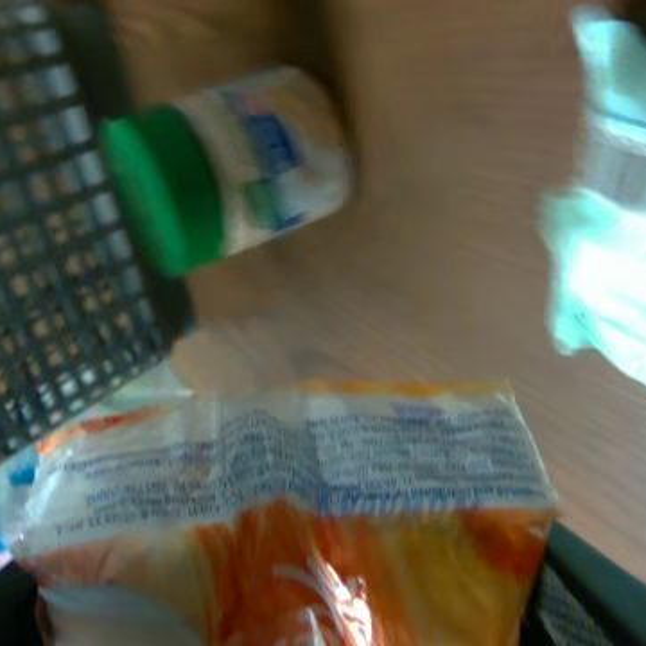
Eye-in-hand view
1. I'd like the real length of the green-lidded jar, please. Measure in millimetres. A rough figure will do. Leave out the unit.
94
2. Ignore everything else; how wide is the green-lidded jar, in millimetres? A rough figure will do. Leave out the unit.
62
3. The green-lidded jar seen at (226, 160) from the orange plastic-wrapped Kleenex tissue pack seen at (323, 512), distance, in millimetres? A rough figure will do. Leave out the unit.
172
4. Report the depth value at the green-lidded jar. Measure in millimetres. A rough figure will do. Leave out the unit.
216
